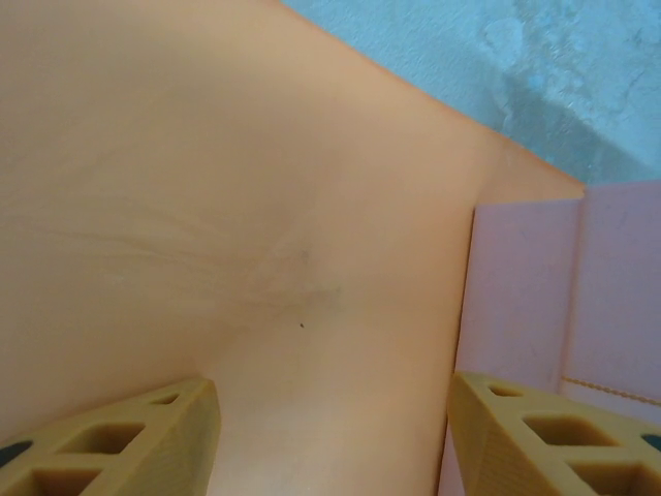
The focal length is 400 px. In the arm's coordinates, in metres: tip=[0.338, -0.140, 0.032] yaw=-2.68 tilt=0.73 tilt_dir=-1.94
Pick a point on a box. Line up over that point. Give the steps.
Box: at (558, 300)
Where the gripper would land: (295, 374)
Offset right in the picture ≈ 0.062 m
Offset up in the picture ≈ 0.021 m
Picture right, in the arm's axes = (cos(yaw), sin(yaw)) = (cos(-2.68), sin(-2.68)) = (-0.895, -0.445)
Picture up, in the arm's axes = (-sin(yaw), cos(yaw)) = (0.445, -0.895)
Move = offset right × picture right + offset up × picture up = 0.062 × (-0.895, -0.445) + 0.021 × (0.445, -0.895) = (-0.046, -0.046) m
Goal = tip + move = (0.338, -0.140) + (-0.046, -0.046) = (0.292, -0.186) m
Length of the move = √((-0.046)² + (-0.046)²) = 0.065 m
Already lined up (within 0.02 m)? 0.065 ≥ 0.02, so no
